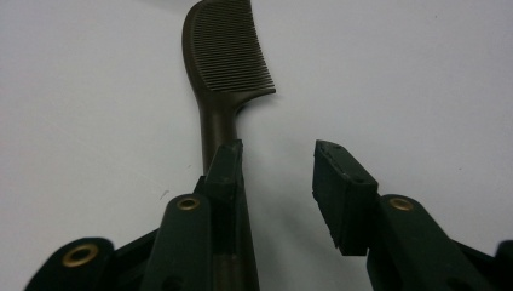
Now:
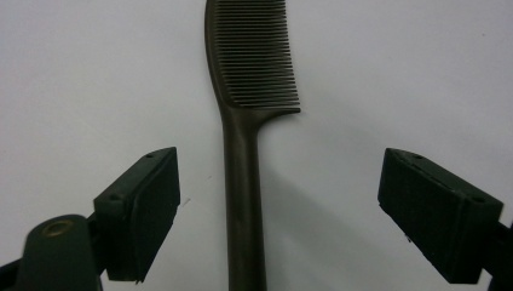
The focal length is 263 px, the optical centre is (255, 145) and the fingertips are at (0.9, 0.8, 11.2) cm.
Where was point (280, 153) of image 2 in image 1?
[259, 132]
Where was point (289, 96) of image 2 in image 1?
[263, 80]
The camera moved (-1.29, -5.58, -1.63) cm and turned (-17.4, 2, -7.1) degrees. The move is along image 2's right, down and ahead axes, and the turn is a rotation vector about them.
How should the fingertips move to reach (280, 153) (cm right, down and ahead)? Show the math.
Same point in image 1: (259, 132)
Lens distortion: small
Without the rotation = (259, 132) rotated by (17.4, -2, 7.1) degrees = (257, 48)
Disparity in y = 48 − 153 = -105 px
Pixels from centre = 48 − 145 = -97 px
Depth = (focal length × move down − pixels from centre × move ahead) / disparity = (263 × (-5.58) − (-97) × (-1.63)) / (-105) = (-1467.54 − 158.11) / (-105) = -1625.65 / (-105) = 15.5 cm
Right of the camera = (x − centre x) × depth / focal length = (280 − 255) × 15.5 / 263 = 1.5 cm
Down from the camera = (y − centre y) × depth / focal length = (153 − 145) × 15.5 / 263 = 0.5 cm
From the fingertips = (right, down, depth) − fingertips = (1.5, 0.5, 15.5) − (0.9, 0.8, 11.2) = (0.6, -0.3, 4.3) cm
Between the fingers? no
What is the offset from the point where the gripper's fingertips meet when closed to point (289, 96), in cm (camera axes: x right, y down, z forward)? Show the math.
Same point in image 1: (263, 80)
Lens distortion: small
Without the rotation = (263, 80) rotated by (17.4, -2, 7.1) degrees = (269, -13)
Disparity in y = -13 − 96 = -109 px
Pixels from centre = -13 − 145 = -158 px
Depth = (focal length × move down − pixels from centre × move ahead) / disparity = (263 × (-5.58) − (-158) × (-1.63)) / (-109) = (-1467.54 − 257.54) / (-109) = -1725.08 / (-109) = 15.8 cm
Right of the camera = (x − centre x) × depth / focal length = (289 − 255) × 15.8 / 263 = 2.0 cm
Down from the camera = (y − centre y) × depth / focal length = (96 − 145) × 15.8 / 263 = -2.9 cm
From the fingertips = (right, down, depth) − fingertips = (2.0, -2.9, 15.8) − (0.9, 0.8, 11.2) = (1.1, -3.7, 4.6) cm
Between the fingers? no
